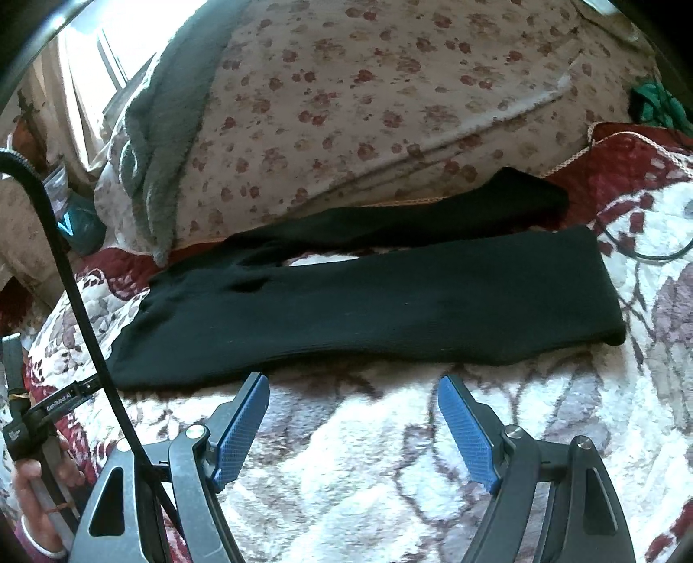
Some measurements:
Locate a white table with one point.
No white table visible
